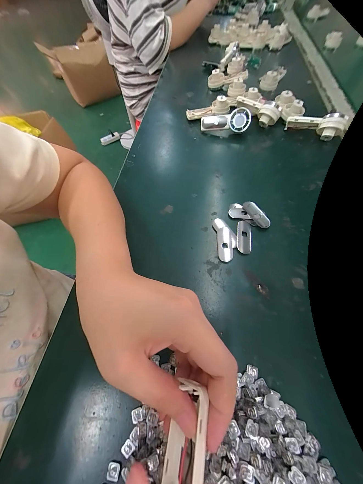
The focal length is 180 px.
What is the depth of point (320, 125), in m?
0.32
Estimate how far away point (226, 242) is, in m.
0.24
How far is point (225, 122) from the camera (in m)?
0.34
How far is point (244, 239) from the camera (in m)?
0.24
